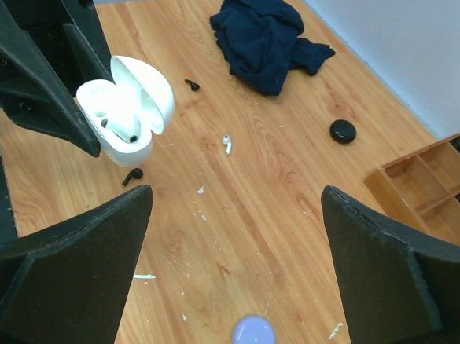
Measured at the fingertips, my distance to the black earbud at (135, 174) is 32.2 cm.
Compared with the jaws, the white earbud at (226, 140) is off to the left.
From the look of it, the charging case at (140, 89) is 14.8 cm from the camera.
The camera is separated from the white earbud at (226, 140) by 50.4 cm.
The charging case at (140, 89) is positioned to the gripper's left.
